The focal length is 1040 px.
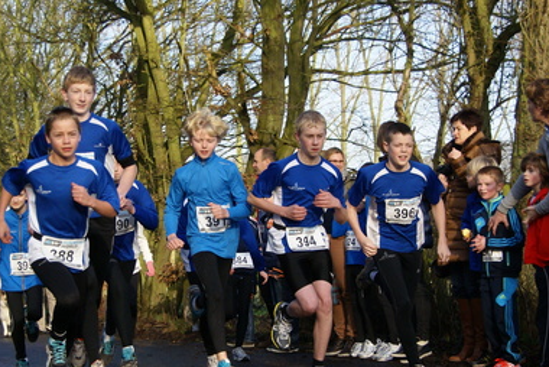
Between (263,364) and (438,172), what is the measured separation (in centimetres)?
246

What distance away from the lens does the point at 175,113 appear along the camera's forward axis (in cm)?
1598

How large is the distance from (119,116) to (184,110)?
2400 millimetres

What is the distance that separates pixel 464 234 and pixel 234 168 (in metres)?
2.10

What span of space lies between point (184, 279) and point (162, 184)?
231 centimetres

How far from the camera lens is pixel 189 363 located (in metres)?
9.88

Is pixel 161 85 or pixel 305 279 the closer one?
pixel 305 279

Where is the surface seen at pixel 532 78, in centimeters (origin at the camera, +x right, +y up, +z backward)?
(246, 100, -1013)

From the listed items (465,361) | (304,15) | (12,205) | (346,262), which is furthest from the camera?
(304,15)

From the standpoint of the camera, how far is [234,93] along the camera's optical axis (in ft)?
54.4

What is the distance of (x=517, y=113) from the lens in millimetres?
11100

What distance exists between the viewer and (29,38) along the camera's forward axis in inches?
912

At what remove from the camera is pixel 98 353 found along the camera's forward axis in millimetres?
7807

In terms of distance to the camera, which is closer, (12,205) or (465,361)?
(12,205)

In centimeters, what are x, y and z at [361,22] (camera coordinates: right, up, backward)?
(135, 249, -1626)

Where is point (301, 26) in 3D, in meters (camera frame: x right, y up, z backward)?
(0.41, 2.40, -16.04)

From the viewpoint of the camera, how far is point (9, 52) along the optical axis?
79.8 ft

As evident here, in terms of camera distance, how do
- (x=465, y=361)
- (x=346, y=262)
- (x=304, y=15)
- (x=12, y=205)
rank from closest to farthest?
1. (x=12, y=205)
2. (x=465, y=361)
3. (x=346, y=262)
4. (x=304, y=15)

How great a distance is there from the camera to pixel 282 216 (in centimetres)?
794

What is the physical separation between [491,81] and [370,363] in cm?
560

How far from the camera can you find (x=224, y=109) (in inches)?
611

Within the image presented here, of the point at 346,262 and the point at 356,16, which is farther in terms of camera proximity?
the point at 356,16

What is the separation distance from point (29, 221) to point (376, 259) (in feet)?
8.76
